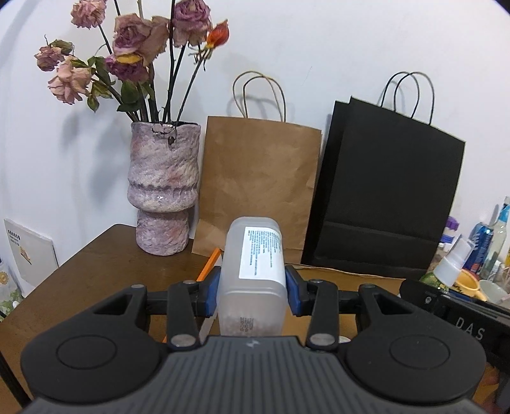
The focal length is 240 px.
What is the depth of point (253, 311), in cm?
11.8
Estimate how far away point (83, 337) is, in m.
0.049
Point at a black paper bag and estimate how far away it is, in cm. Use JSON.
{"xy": [385, 193], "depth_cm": 34.0}
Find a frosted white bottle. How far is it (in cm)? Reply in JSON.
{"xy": [252, 291], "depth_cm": 11.6}
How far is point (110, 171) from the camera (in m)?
0.490
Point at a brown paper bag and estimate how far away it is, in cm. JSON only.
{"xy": [259, 167], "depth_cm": 39.7}
